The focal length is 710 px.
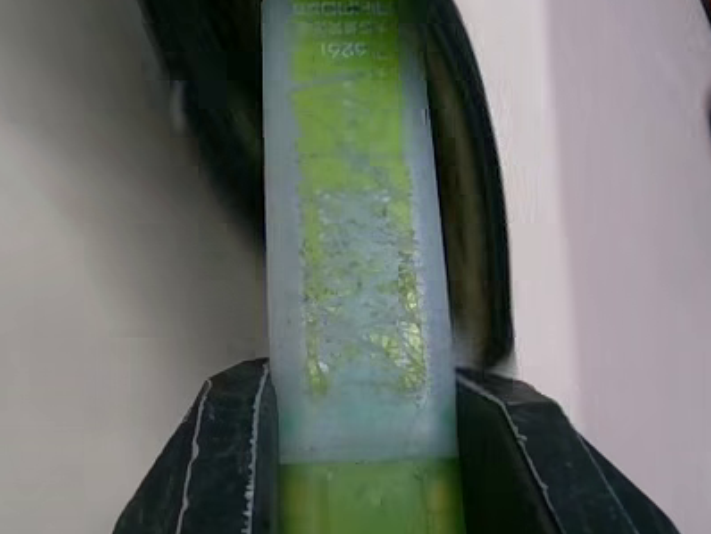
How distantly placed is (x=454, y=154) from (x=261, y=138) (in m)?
0.032

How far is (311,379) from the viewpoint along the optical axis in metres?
0.089

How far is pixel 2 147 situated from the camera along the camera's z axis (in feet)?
0.411

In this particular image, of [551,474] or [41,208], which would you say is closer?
[551,474]

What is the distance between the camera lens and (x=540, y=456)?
0.071 m

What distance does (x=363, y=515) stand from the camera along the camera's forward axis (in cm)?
8.2

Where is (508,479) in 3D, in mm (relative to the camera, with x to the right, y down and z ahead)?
(15, 22, 72)

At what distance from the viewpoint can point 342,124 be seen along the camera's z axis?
0.334ft

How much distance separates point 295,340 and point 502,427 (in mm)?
29

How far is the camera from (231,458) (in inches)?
2.74

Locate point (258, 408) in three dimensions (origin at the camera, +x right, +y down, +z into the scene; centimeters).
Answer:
(-1.1, 1.6, 8.0)

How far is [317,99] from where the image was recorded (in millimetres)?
103

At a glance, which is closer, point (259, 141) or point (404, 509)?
point (404, 509)

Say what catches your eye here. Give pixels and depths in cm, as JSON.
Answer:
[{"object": "highlighter", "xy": [349, 202], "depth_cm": 9.8}]

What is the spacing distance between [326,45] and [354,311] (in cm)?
4.1

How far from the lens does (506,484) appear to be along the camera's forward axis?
2.84 inches

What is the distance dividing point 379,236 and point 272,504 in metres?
0.040
